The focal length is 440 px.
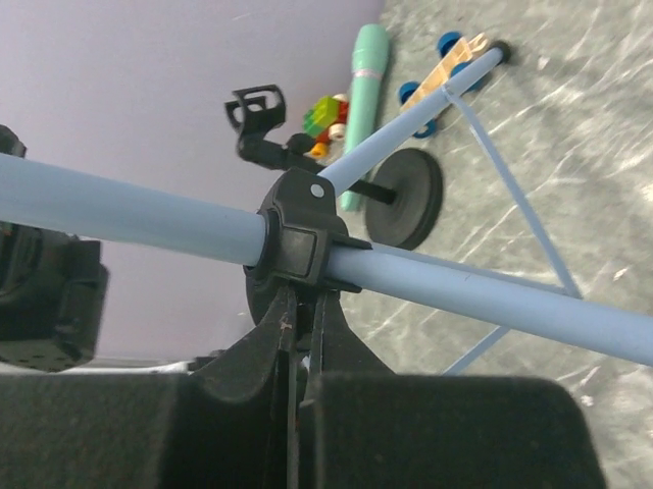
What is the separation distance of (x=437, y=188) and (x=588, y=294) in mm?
177

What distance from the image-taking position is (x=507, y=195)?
0.366m

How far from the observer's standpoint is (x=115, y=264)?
2.397 feet

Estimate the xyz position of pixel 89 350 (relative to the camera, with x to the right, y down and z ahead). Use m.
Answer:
(-0.162, 0.073, 0.301)

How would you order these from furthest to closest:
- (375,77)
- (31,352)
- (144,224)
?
(375,77) > (31,352) > (144,224)

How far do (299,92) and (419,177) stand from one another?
0.313 m

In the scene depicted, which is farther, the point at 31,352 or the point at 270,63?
the point at 270,63

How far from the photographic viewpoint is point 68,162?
24.42 inches

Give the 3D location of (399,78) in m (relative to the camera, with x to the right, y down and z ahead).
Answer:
(0.089, -0.203, 0.539)

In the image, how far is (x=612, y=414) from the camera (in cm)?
26.2

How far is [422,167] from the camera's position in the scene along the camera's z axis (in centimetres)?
44.2

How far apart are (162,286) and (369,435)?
808mm

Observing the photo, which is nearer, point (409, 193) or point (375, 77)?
point (409, 193)

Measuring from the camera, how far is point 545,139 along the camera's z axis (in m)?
0.340

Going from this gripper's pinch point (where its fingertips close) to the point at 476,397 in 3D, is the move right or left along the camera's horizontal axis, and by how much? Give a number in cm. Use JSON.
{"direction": "right", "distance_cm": 1.6}

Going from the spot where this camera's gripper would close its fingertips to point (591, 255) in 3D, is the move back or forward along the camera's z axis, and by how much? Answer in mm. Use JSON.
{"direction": "forward", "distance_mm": 143}

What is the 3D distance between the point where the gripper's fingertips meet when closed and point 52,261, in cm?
18.8

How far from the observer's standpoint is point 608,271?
0.920 ft

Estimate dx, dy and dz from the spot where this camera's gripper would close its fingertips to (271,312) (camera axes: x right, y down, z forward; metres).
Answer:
(-0.009, 0.000, -0.034)

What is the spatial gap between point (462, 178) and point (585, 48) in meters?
0.138

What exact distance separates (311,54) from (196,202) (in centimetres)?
57.3

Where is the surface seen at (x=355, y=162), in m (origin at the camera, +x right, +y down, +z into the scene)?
(0.014, -0.041, 0.221)

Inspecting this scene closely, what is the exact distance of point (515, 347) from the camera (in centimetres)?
32.8

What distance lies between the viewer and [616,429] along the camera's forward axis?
258 mm

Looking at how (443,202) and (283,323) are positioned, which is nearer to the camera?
(283,323)

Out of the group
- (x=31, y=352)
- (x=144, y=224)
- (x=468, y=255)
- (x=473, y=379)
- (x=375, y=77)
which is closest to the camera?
(x=473, y=379)

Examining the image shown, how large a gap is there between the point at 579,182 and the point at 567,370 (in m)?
0.130
